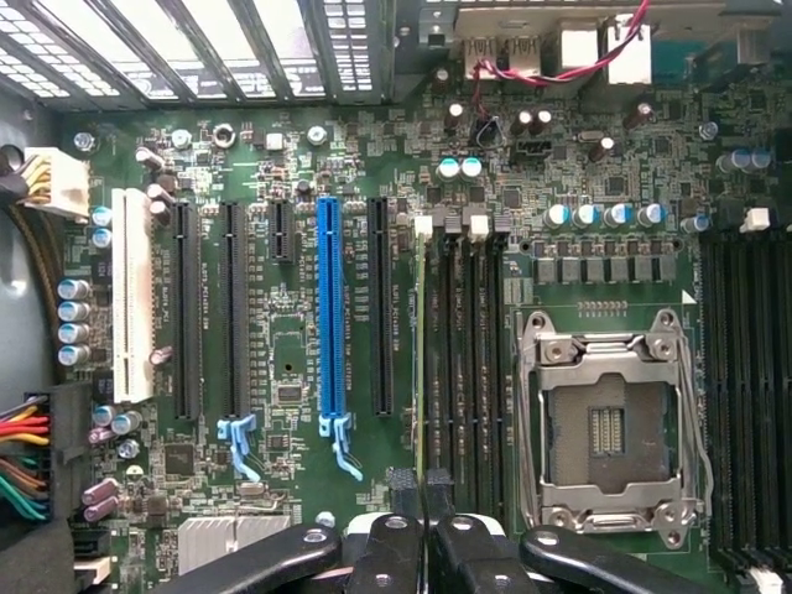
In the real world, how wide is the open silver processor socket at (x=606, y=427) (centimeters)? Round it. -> 8cm
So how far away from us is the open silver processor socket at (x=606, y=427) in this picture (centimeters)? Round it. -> 21cm
